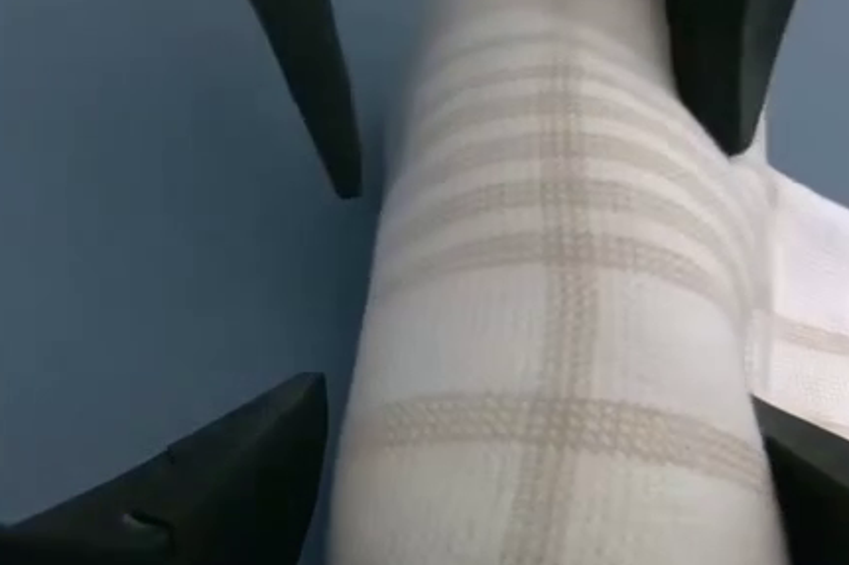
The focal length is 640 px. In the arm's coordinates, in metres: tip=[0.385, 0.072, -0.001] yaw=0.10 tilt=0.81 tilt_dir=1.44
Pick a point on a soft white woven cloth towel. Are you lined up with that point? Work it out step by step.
Soft white woven cloth towel: pixel (513, 365)
Where the gripper would land if lowered vertically: (509, 399)
Gap right in the image: about -0.012 m
Gap up in the image: about -0.005 m (as if seen from straight overhead; perspective puts the point's pixel above the landing spot)
Image right, in the arm's axes = (cos(yaw), sin(yaw)) = (cos(0.10), sin(0.10)) = (0.995, 0.100)
Image up, in the arm's axes = (-sin(yaw), cos(yaw)) = (-0.100, 0.995)
Move = gap right * image right + gap up * image up = -0.012 * (0.995, 0.100) + (-0.005) * (-0.100, 0.995) = (-0.011, -0.006) m
Target = tip + move = (0.385, 0.072) + (-0.011, -0.006) = (0.374, 0.066) m
Distance to move = sqrt((-0.011)^2 + (-0.006)^2) = 0.013 m
Lined up (within 0.02 m)? 0.013 < 0.02, so yes
